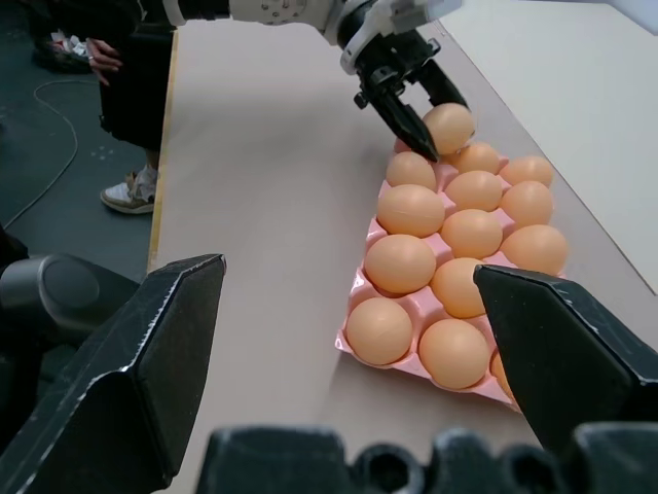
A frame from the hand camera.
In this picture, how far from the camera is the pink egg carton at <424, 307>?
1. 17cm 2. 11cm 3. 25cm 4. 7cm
3
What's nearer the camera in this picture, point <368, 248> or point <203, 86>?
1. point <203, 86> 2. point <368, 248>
2
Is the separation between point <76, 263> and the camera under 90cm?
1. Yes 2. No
1
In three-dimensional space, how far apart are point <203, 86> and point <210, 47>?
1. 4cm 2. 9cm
2
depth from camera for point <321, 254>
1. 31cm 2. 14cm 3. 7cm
1
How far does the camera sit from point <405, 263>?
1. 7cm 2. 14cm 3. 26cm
3
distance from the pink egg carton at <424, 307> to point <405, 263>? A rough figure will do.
3cm.
